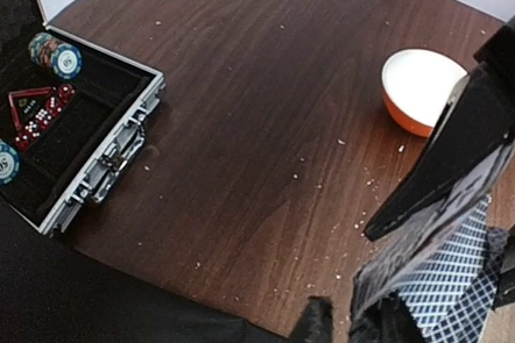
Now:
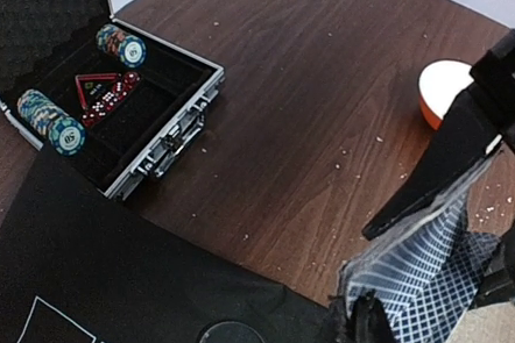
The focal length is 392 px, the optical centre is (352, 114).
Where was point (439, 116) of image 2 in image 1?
[405, 111]
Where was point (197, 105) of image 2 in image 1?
[134, 118]
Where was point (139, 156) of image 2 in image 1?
[73, 181]
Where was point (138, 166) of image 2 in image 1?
[72, 194]
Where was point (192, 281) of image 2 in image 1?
[142, 322]
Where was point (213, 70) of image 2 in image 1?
[152, 76]
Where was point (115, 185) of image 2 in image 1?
[50, 217]
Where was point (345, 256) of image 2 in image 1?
[311, 279]
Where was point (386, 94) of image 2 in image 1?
[346, 90]
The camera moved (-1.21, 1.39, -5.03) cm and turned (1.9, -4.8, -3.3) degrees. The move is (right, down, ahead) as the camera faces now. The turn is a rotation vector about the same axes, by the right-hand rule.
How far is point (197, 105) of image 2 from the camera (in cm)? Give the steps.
In image 1: (134, 118)
Lens distortion: too large to triangulate
Depth by eye: about 40.8 cm
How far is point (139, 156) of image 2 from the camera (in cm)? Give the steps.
In image 1: (73, 181)
Lens distortion: too large to triangulate
Depth by eye: about 34.7 cm
